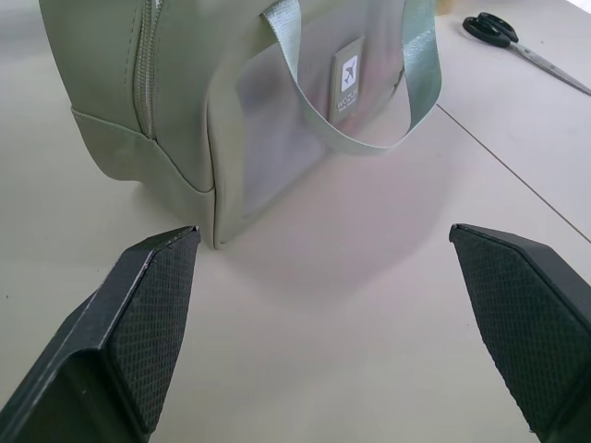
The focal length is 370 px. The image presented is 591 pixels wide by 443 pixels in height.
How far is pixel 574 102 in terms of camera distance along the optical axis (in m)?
0.385

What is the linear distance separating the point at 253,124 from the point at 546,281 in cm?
14.1

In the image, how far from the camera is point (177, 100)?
14.8 centimetres

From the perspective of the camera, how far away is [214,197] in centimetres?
18.5

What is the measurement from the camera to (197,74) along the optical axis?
0.139 metres

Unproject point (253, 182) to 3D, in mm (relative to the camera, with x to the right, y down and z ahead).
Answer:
(-21, -22, 210)

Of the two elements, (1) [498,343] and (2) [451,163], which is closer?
(1) [498,343]

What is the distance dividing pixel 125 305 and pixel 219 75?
0.349ft

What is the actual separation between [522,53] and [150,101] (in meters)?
0.462

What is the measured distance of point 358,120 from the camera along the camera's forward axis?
29.0cm

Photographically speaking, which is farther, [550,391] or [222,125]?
[222,125]

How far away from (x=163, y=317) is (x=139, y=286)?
0.012m

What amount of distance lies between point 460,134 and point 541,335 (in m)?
0.303

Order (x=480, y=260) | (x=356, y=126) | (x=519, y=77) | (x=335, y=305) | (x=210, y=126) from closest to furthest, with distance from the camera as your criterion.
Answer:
(x=480, y=260)
(x=210, y=126)
(x=335, y=305)
(x=356, y=126)
(x=519, y=77)

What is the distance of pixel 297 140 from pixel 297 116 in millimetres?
19

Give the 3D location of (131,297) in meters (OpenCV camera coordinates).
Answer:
(-0.028, 0.013, 0.063)

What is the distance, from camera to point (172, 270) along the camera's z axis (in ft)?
0.255

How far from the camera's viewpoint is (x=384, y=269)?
0.233 m

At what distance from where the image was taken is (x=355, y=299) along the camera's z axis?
0.714ft

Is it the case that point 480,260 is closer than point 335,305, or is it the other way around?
point 480,260

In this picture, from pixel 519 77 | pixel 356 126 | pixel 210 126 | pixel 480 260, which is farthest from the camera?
pixel 519 77

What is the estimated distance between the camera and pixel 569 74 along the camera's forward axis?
0.419 meters

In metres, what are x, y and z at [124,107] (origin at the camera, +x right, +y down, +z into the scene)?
(-0.075, -0.051, 0.164)
